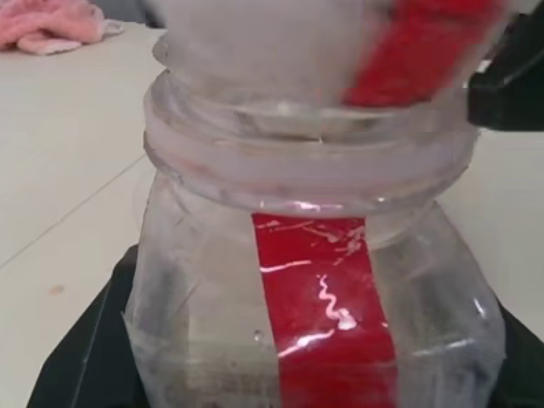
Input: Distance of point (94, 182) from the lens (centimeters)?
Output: The depth is 36.1 centimeters.
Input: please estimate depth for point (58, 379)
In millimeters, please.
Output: 61 millimeters from the camera.
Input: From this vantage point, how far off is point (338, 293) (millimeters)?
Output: About 61 millimeters from the camera.
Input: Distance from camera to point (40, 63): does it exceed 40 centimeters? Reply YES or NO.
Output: YES.
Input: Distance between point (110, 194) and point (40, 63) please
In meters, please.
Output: Estimated: 0.324 meters.
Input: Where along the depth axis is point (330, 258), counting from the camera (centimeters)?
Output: Its depth is about 6.2 centimeters.
